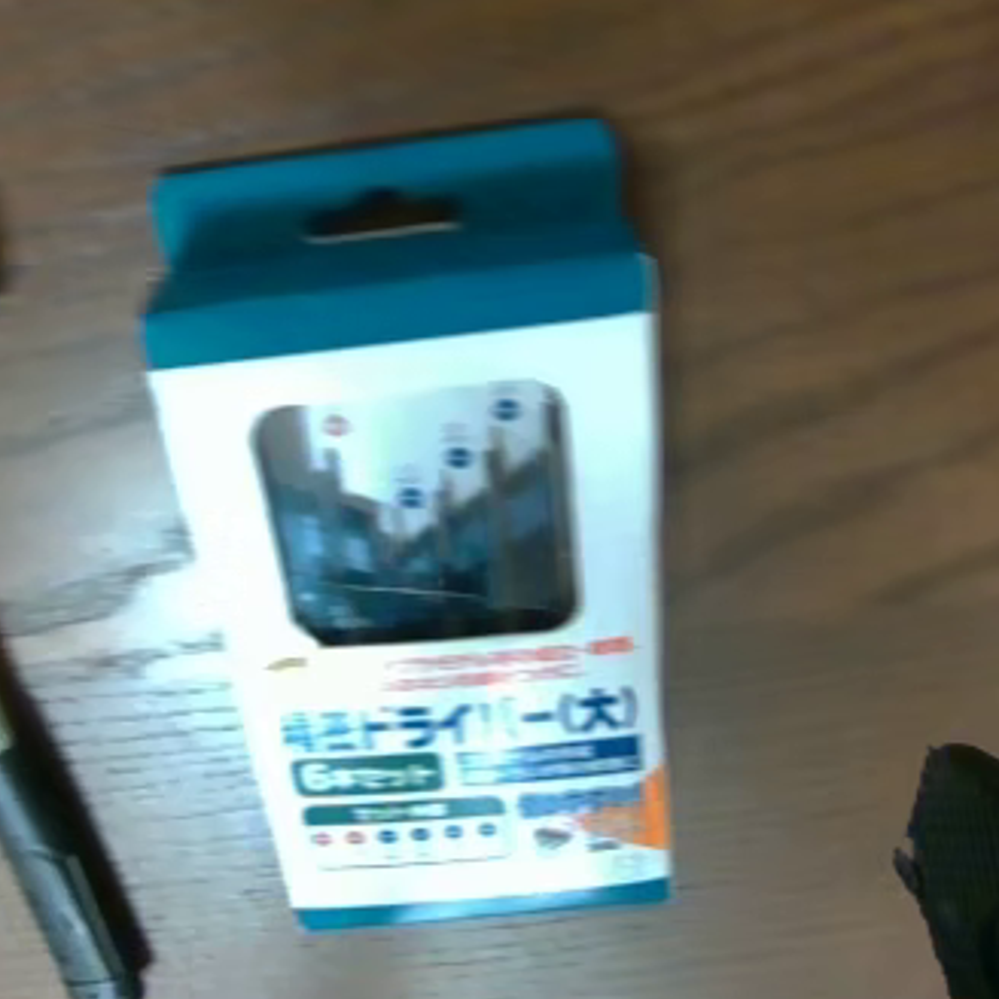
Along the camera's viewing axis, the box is 15 cm out.
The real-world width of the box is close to 7 cm.
